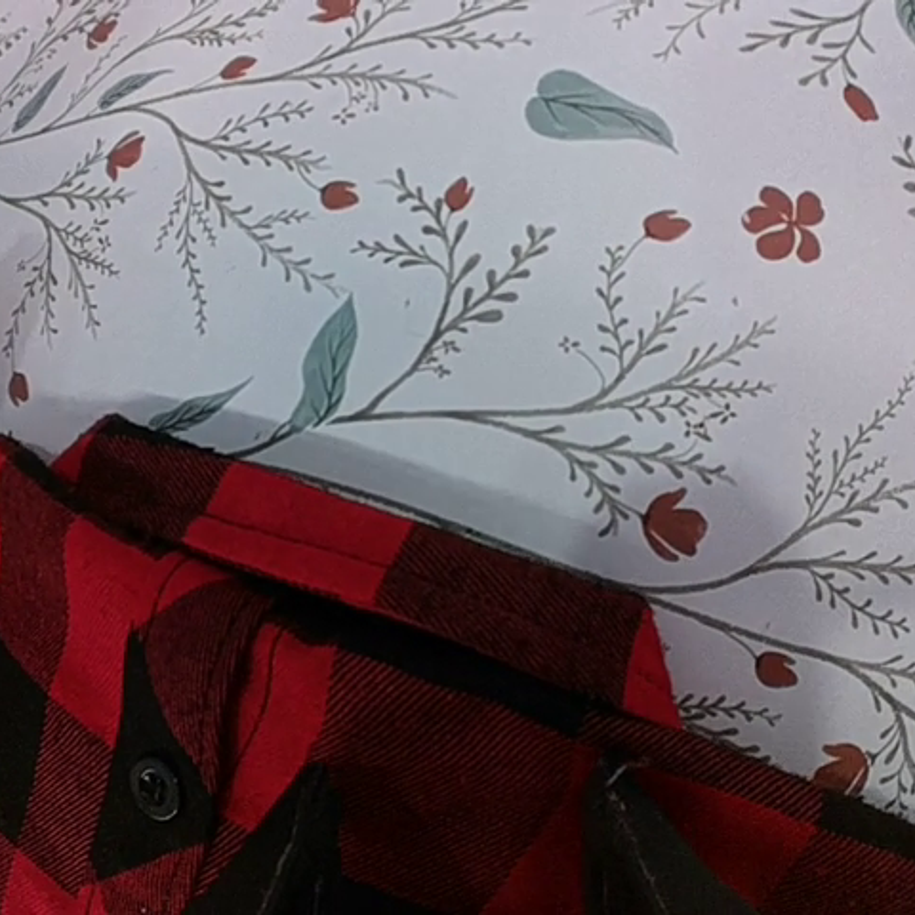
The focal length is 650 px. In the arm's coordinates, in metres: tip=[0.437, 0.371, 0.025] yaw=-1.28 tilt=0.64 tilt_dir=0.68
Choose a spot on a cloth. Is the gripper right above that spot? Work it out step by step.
Cloth: pixel (187, 609)
Where the gripper would land: (460, 787)
Offset right in the picture ≈ -0.044 m
Offset up in the picture ≈ 0.028 m
Picture right, in the arm's axes = (cos(yaw), sin(yaw)) = (cos(-1.28), sin(-1.28)) = (0.287, -0.958)
Picture up, in the arm's axes = (-sin(yaw), cos(yaw)) = (0.958, 0.287)
Move = offset right · picture right + offset up · picture up = -0.044 · (0.287, -0.958) + 0.028 · (0.958, 0.287) = (0.014, 0.050) m
Goal = tip + move = (0.437, 0.371) + (0.014, 0.050) = (0.451, 0.421) m
Distance to move = √(0.014² + 0.050²) = 0.052 m
Lined up (within 0.02 m)? 0.052 ≥ 0.02, so no
